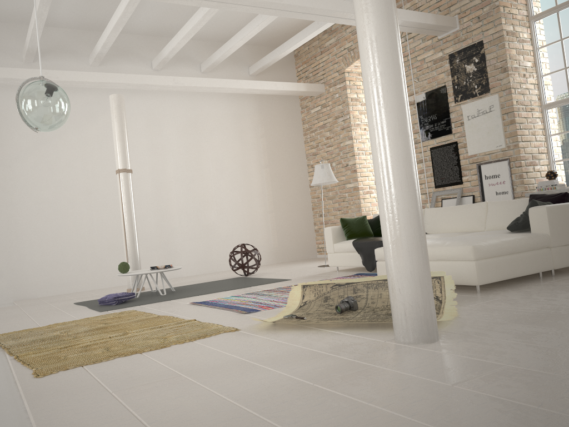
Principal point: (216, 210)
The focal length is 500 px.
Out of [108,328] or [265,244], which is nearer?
[108,328]

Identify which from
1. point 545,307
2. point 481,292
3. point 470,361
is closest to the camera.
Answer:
point 470,361

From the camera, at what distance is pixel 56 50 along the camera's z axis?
352 inches

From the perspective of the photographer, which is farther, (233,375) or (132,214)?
(132,214)

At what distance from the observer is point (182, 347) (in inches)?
131

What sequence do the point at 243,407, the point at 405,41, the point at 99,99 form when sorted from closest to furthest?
the point at 243,407 → the point at 405,41 → the point at 99,99

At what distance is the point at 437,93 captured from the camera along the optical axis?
26.2 ft

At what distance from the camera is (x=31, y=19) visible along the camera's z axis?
7.37m

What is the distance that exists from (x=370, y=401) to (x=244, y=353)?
3.61ft

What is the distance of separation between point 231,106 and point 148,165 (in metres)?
2.30

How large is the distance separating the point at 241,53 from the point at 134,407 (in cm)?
954

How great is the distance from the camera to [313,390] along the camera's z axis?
218 cm

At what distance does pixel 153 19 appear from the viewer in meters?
9.06

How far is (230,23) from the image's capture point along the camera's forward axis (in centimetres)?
961

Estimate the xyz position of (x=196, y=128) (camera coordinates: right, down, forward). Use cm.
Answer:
(-39, -167, 1005)

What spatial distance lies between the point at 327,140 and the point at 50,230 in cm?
586

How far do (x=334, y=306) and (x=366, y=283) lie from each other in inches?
13.4

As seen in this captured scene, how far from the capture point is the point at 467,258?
4187mm

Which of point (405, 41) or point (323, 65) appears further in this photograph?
point (323, 65)

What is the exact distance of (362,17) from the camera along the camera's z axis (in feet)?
9.50

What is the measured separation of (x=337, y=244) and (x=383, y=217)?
14.8 feet

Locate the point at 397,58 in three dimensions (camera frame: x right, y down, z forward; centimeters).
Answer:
(104, -88, 284)

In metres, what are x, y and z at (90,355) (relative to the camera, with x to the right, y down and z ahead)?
(-0.86, 0.98, 3.37)
